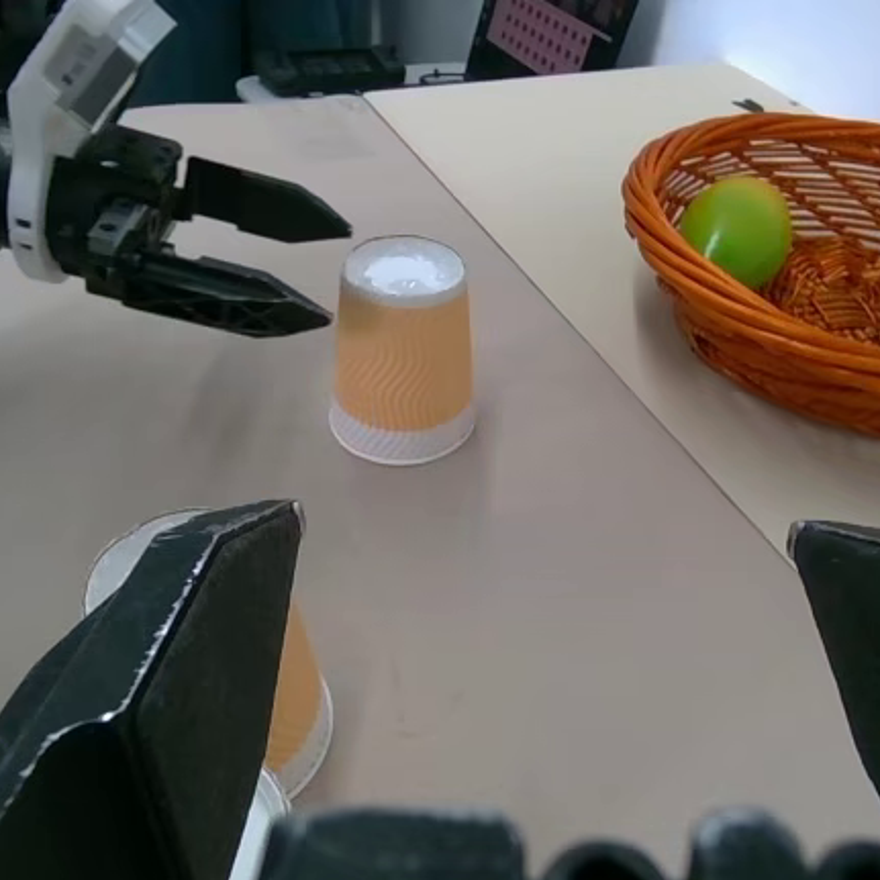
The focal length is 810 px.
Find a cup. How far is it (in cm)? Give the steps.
Pixel: (405, 372)
Endpoints: (402, 237), (402, 464)
Size in the image = 464 - 237 = 227 px
Real size ~ 9.9 cm
Distance from the camera = focal length * real size / size in the image = 810 * 9.9 / 227 = 35.3 cm
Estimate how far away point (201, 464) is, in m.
0.356
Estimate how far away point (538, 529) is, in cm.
35.6
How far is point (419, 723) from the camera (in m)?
0.285
